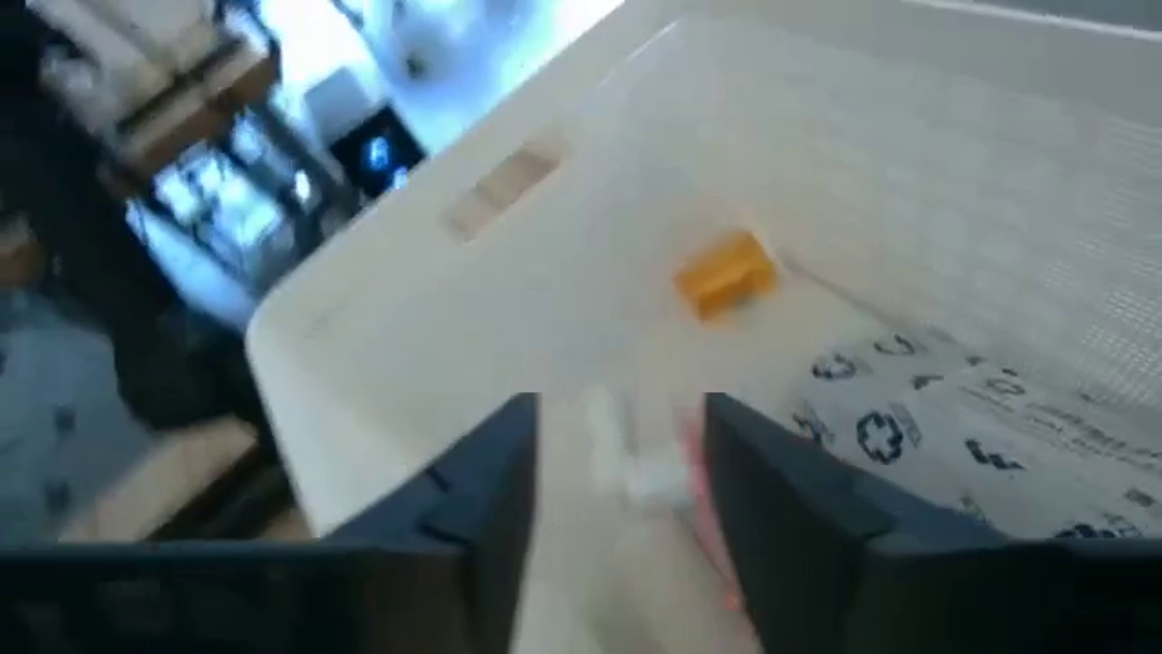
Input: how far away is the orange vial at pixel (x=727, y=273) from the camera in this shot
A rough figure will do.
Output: Approx. 41 cm.
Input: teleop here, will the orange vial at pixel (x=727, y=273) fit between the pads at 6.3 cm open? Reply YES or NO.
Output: YES.
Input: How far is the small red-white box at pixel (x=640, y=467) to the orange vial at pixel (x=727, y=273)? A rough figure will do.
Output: Approx. 15 cm.
